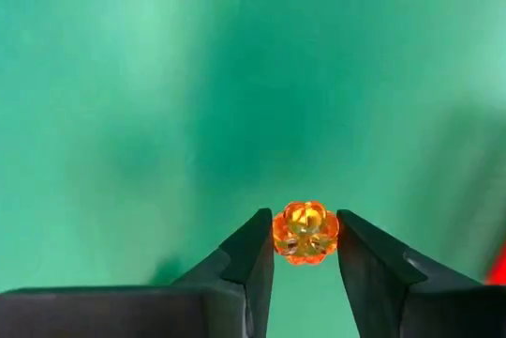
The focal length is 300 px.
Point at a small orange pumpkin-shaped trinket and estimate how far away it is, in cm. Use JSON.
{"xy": [305, 233], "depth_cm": 9.7}
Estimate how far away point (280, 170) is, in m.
0.131
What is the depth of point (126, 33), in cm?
10.3
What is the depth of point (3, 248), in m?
0.125
